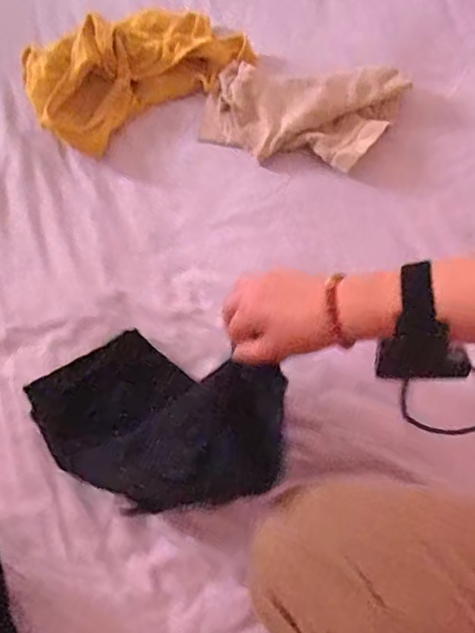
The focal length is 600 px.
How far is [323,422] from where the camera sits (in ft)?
1.98

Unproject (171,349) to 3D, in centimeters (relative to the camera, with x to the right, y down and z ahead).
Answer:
(-7.0, 3.5, 62.8)

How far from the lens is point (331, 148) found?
2.307 feet

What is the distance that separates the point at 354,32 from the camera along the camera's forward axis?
829 millimetres

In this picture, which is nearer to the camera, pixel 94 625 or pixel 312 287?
pixel 312 287

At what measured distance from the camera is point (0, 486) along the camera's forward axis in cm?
56.1

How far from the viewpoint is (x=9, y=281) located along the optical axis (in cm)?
64.7

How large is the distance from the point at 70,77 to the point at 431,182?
44.5 centimetres

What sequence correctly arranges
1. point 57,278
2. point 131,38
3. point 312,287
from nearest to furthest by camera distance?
point 312,287 → point 57,278 → point 131,38

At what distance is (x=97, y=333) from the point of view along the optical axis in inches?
24.71

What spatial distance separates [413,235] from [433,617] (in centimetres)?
41.5

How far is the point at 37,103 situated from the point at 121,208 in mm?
153

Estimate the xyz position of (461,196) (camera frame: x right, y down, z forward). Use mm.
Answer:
(266, -142, 710)

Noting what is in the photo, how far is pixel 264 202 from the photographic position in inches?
27.23

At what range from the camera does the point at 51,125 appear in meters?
0.68

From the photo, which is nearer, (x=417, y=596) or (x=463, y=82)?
(x=417, y=596)

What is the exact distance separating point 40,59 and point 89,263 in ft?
0.82

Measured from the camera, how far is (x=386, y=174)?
27.89 inches

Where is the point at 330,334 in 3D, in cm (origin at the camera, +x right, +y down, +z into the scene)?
(7.2, 1.4, 46.4)

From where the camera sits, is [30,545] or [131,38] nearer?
[30,545]

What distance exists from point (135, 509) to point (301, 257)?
12.84 inches

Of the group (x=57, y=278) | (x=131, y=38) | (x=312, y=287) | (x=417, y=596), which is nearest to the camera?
(x=417, y=596)

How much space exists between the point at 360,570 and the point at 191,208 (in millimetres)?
431
